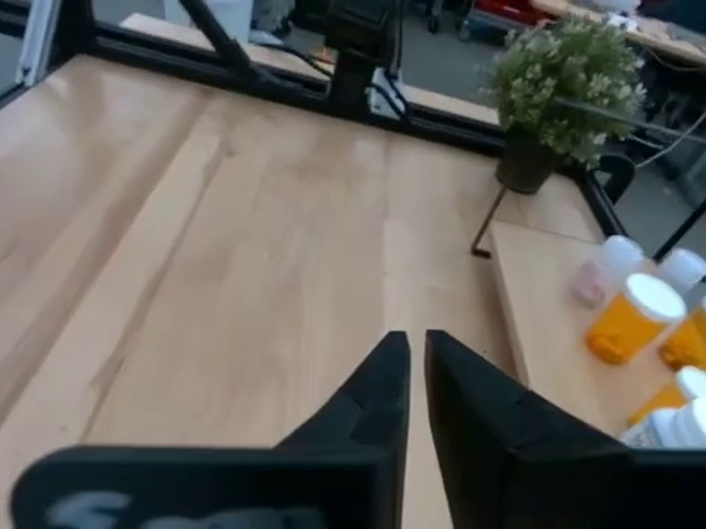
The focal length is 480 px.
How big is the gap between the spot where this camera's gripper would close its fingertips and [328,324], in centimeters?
29.5

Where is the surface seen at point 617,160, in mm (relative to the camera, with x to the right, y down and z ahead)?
(391, -154, 689)

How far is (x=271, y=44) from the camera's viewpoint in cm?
75.8

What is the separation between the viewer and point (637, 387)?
0.365 metres

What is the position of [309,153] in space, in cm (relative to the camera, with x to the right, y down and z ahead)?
(-5.3, -13.7, 58.9)

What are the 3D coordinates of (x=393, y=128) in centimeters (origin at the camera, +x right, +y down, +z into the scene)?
(5.8, -19.4, 67.9)

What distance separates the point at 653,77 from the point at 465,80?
43.72 inches

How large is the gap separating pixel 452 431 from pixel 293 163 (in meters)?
0.512

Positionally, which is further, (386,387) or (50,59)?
(50,59)

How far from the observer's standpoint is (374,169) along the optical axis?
596 mm

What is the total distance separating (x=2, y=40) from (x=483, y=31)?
3.727 metres

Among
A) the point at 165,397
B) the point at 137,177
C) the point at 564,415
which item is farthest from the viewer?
the point at 137,177

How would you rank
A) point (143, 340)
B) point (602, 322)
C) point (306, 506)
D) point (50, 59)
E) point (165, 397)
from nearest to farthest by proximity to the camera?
point (306, 506) < point (165, 397) < point (143, 340) < point (602, 322) < point (50, 59)

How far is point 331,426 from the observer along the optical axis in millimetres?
62

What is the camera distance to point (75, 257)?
0.389 meters

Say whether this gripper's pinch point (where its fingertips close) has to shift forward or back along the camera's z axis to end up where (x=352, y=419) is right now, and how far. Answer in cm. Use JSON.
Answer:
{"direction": "back", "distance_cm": 4.4}

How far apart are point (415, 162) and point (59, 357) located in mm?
465

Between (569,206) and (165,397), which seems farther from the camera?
(569,206)

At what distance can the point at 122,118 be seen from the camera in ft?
1.811

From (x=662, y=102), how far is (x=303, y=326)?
10.816ft

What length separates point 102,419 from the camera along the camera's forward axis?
303 millimetres

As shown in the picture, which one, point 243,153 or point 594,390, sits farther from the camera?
point 243,153

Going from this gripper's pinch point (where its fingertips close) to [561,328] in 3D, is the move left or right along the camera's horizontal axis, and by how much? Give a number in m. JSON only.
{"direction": "right", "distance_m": 0.162}

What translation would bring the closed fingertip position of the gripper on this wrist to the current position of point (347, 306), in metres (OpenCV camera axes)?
(-0.018, 0.018, 0.312)

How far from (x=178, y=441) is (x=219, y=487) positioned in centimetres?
30.3

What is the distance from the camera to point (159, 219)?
1.457 ft

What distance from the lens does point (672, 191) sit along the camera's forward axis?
278.4 centimetres
